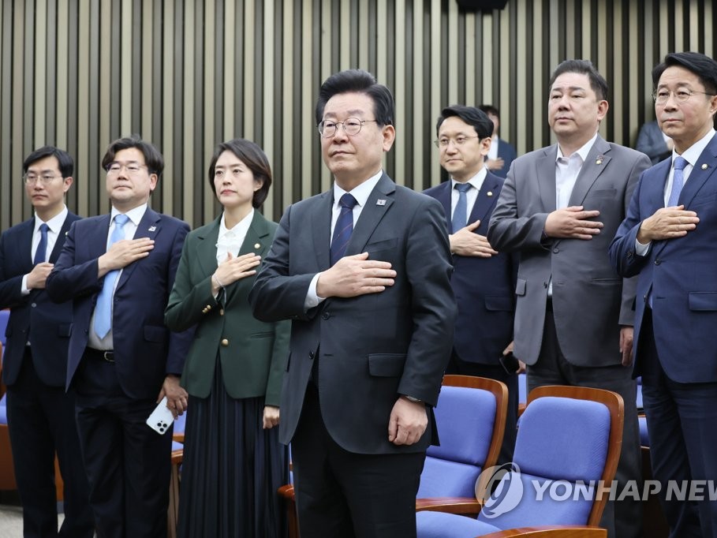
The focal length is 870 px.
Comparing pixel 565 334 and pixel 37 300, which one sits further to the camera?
pixel 37 300

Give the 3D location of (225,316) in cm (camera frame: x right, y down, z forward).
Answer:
(-46, 17, 305)

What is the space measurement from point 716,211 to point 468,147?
1.27 meters

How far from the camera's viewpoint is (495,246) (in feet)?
9.98

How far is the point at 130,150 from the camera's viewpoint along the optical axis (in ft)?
11.3

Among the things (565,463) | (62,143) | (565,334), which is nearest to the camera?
(565,463)

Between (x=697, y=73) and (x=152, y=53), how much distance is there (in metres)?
4.75

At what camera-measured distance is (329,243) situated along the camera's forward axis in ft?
7.08

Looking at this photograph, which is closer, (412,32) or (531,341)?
(531,341)

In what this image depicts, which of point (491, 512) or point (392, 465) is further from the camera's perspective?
point (491, 512)

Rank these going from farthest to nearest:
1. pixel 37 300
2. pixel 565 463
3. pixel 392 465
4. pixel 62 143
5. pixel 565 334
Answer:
1. pixel 62 143
2. pixel 37 300
3. pixel 565 334
4. pixel 565 463
5. pixel 392 465

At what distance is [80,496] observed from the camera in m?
3.54

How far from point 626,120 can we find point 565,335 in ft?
15.4

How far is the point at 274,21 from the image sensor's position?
21.6 ft

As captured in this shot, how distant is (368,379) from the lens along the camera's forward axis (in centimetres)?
201

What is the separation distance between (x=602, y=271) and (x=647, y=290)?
1.05 feet

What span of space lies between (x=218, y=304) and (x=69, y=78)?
401 centimetres

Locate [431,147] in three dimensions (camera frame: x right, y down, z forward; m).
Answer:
(0.57, -0.95, 6.78)

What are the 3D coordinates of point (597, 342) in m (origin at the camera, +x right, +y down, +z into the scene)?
(0.78, 0.24, 2.83)

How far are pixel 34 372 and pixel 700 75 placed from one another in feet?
9.24

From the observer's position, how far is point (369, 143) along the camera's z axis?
2.15m

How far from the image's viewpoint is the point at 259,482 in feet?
9.81

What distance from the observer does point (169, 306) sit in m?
3.11
